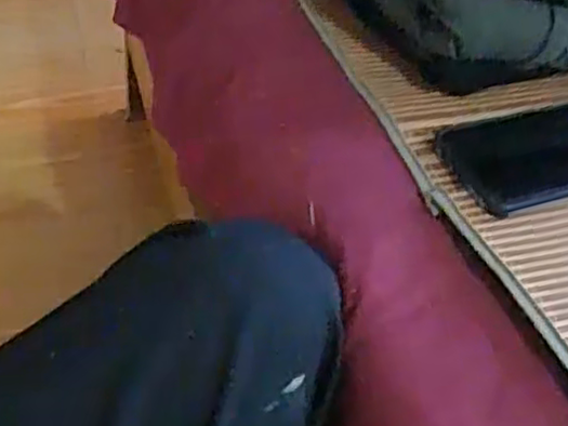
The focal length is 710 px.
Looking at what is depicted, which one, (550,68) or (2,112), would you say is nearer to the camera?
(550,68)

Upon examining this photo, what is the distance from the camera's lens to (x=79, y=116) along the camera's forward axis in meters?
1.125

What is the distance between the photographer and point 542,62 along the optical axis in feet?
1.720

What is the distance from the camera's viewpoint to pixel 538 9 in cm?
48.2

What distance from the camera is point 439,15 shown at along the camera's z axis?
50.8cm

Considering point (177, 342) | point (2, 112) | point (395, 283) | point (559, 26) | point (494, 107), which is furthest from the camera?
point (2, 112)

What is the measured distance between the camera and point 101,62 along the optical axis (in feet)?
3.993

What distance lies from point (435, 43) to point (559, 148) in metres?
0.170

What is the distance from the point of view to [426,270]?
1.455 feet

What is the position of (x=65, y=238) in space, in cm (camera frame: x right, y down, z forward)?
(-30.5, 3.4, 97.6)

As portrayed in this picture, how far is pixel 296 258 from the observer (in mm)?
411

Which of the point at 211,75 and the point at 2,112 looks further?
the point at 2,112

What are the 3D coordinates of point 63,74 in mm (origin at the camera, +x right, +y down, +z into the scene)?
(-382, -240, 1177)

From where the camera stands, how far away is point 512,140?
0.628 meters

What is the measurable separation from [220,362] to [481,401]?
0.142m

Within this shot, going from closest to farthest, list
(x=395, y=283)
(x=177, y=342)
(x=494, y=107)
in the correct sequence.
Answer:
(x=177, y=342) → (x=395, y=283) → (x=494, y=107)

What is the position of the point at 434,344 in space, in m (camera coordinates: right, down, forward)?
(0.083, 0.072, 0.418)

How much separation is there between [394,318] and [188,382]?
129 mm

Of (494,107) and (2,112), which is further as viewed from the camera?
(2,112)

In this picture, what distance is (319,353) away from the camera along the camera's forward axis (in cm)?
41.0

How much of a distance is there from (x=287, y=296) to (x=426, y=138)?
180 millimetres

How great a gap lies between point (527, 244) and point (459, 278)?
0.051 metres

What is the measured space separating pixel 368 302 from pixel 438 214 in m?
0.079
